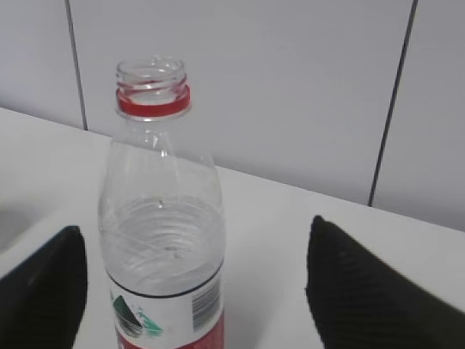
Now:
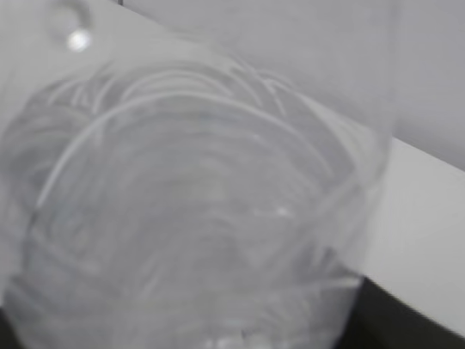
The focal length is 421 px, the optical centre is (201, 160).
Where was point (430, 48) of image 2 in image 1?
[295, 131]
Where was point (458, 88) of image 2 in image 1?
[318, 151]
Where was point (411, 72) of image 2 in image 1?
[290, 146]
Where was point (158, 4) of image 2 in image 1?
[118, 131]
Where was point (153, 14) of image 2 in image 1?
[115, 138]
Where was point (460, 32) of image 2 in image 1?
[307, 119]
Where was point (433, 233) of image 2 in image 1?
hidden
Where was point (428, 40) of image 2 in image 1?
[292, 127]
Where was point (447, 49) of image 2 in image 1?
[304, 130]
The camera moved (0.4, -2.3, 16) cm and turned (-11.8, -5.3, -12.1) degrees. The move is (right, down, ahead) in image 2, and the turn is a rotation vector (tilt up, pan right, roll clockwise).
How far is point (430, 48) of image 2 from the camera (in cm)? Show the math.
Match in image 1: (295, 131)
Lens distortion: small
With the camera's turn undone = (295, 131) rotated by (11.8, 5.3, 12.1) degrees = (354, 66)
Parallax in x = 354 - 430 = -76 px
Pixels from centre = 354 - 201 = 153 px
Depth = (focal length * move right - pixels from centre * move ahead) / parallax = (421 * 0.4 - 153 * 16) / (-76) = (168.4 - 2448) / (-76) = -2279.6 / (-76) = 30.0 cm
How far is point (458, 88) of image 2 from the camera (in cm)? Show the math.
Match in image 1: (318, 151)
Lens distortion: small
With the camera's turn undone = (318, 151) rotated by (11.8, 5.3, 12.1) degrees = (373, 92)
Parallax in x = 373 - 458 = -85 px
Pixels from centre = 373 - 201 = 172 px
Depth = (focal length * move right - pixels from centre * move ahead) / parallax = (421 * 0.4 - 172 * 16) / (-85) = (168.4 - 2752) / (-85) = -2583.6 / (-85) = 30.4 cm
